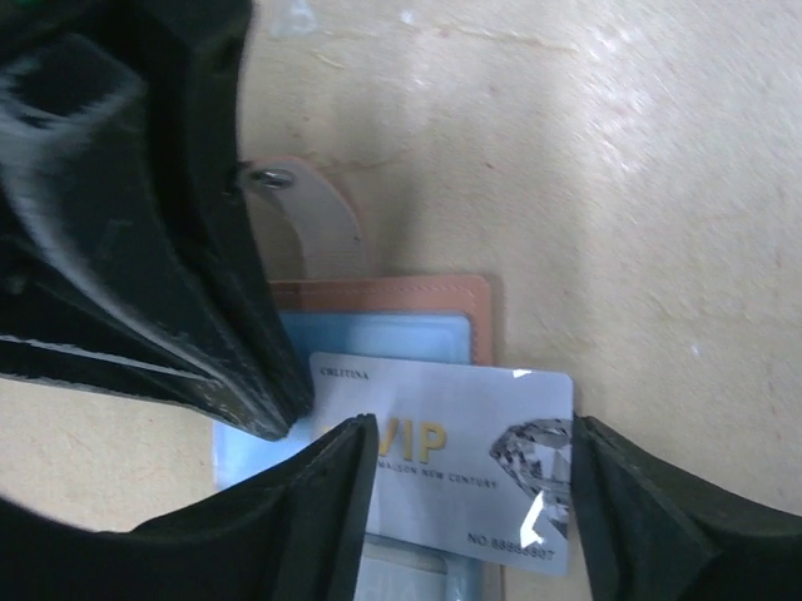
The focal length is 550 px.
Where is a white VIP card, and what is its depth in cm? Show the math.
Location: (474, 463)
Endpoints: (432, 546), (447, 364)
Apparent size = sqrt((447 - 432)^2 + (546 - 364)^2) = 183 px
True size ≈ 5.4 cm
Depth = focal length * true size / apparent size = 550 * 5.4 / 183 = 16.2 cm
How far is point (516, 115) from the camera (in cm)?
15.7
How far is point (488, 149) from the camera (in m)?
0.160
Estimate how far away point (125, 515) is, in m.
0.211
